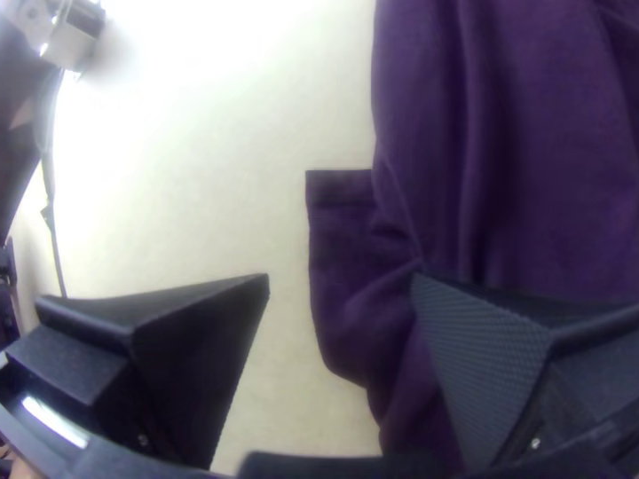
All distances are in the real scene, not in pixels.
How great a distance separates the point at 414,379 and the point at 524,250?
0.065 meters

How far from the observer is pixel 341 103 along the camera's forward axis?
0.129 metres

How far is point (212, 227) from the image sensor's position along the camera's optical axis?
154mm

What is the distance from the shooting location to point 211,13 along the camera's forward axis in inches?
6.14

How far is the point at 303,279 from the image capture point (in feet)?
0.453

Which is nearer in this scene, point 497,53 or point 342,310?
point 497,53

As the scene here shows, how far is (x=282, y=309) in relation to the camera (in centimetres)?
14.2

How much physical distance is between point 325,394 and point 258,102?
15.0cm

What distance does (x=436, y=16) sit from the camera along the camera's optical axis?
9.8 centimetres

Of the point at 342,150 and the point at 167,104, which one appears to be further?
the point at 167,104

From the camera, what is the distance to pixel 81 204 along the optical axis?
205 mm

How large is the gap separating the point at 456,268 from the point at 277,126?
0.339 feet

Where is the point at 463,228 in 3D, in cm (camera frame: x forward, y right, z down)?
(10.0, 5.1, -0.3)

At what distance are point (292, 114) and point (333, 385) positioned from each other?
0.431 feet

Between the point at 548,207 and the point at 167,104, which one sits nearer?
the point at 548,207

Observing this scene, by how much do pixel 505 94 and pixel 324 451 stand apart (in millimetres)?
192

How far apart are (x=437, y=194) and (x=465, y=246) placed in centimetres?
2.1

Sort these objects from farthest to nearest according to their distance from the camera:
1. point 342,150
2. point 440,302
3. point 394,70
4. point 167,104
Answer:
1. point 167,104
2. point 342,150
3. point 394,70
4. point 440,302

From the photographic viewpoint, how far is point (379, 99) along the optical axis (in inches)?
4.54

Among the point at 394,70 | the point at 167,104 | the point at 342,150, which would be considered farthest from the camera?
the point at 167,104

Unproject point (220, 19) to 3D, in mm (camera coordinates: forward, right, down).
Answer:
(153, -68, -139)

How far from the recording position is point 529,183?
0.091m

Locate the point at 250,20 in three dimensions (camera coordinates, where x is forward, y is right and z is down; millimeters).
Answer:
(145, -45, -129)
